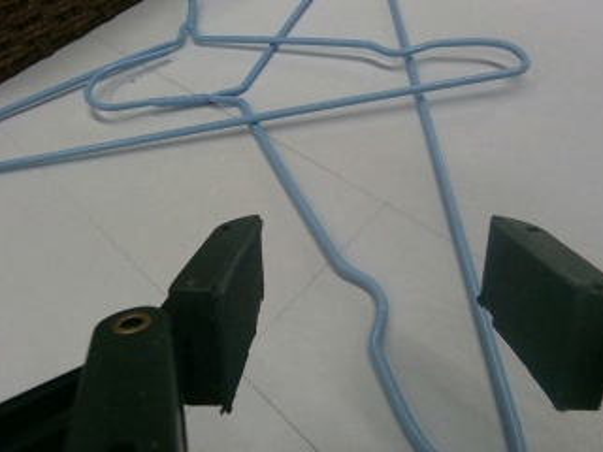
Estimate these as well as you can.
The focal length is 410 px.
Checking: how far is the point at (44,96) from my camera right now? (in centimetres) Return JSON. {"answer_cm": 28.1}
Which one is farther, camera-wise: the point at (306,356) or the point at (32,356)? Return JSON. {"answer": "point at (32,356)"}
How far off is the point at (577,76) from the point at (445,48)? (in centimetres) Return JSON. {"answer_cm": 7.4}
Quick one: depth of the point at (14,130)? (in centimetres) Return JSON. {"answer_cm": 26.8}
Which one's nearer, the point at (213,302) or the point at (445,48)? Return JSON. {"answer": "point at (213,302)"}
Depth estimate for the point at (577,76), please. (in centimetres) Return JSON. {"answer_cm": 20.3}
